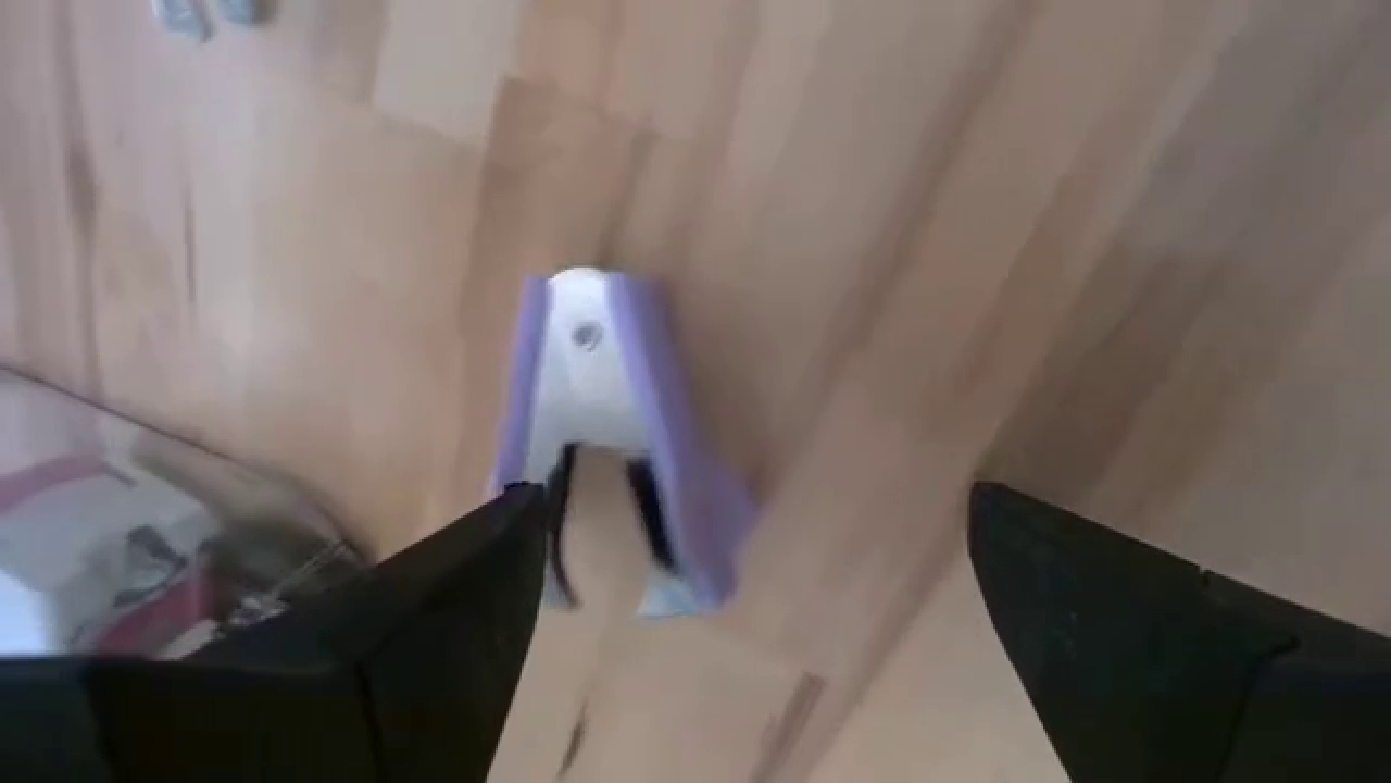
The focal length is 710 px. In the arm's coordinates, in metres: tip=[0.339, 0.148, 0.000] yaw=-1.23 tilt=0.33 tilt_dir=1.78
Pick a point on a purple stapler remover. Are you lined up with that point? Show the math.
Purple stapler remover: at (616, 444)
Spot straight below the gripper: (783, 489)
Error right in the image ~ -0.023 m
Error up in the image ~ 0.011 m
Image right, in the arm's axes = (cos(yaw), sin(yaw)) = (cos(-1.23), sin(-1.23)) = (0.334, -0.942)
Image up, in the arm's axes = (-sin(yaw), cos(yaw)) = (0.942, 0.334)
Move = error right * image right + error up * image up = -0.023 * (0.334, -0.942) + 0.011 * (0.942, 0.334) = (0.003, 0.025) m
New position = tip + move = (0.339, 0.148) + (0.003, 0.025) = (0.342, 0.173) m
Distance to move = sqrt(0.003**2 + 0.025**2) = 0.025 m
Lined up (within 0.02 m)? 0.025 >= 0.02, so no
